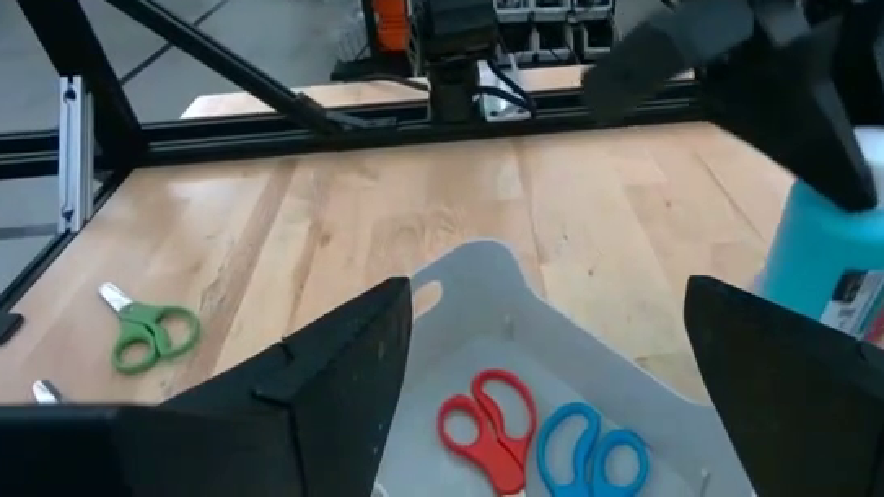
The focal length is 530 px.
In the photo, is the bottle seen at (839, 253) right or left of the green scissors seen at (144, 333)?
Right
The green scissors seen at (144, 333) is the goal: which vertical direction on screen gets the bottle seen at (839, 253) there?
Down
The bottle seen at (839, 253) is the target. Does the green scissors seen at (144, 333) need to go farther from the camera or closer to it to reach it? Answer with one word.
Closer
